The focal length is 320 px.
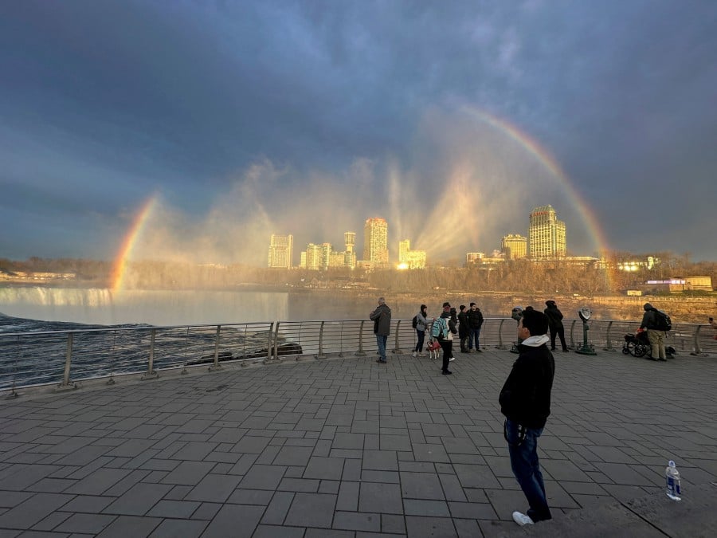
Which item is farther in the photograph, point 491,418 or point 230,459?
point 491,418

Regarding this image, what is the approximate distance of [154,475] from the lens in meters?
3.64

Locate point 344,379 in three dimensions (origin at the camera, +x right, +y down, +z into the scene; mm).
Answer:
(-342, 2713, 7809)

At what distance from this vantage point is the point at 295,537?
270 cm

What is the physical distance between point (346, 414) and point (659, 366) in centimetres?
1061

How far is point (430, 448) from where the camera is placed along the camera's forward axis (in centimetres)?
439

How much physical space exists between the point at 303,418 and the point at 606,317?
7780 cm

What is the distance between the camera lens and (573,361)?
1048cm

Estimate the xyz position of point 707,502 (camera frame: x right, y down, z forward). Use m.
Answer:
(2.83, 1.89, 2.58)

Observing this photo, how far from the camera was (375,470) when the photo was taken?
12.5 feet

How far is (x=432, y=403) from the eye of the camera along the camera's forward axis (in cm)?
621

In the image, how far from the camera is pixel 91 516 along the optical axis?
2.95 m

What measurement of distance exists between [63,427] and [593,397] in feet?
31.8

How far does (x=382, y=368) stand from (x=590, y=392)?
4.92 meters

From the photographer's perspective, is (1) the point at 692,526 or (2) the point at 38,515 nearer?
(1) the point at 692,526

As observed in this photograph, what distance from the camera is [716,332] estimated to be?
12648 mm

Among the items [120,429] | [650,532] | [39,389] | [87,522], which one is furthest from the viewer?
[39,389]

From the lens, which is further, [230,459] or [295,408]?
[295,408]

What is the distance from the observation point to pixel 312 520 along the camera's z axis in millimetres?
2928

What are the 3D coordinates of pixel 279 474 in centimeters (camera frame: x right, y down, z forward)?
(-91, 237, 367)

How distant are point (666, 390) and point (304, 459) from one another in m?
8.53

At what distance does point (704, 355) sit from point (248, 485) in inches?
628

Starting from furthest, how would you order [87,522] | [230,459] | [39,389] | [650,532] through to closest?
[39,389], [230,459], [87,522], [650,532]
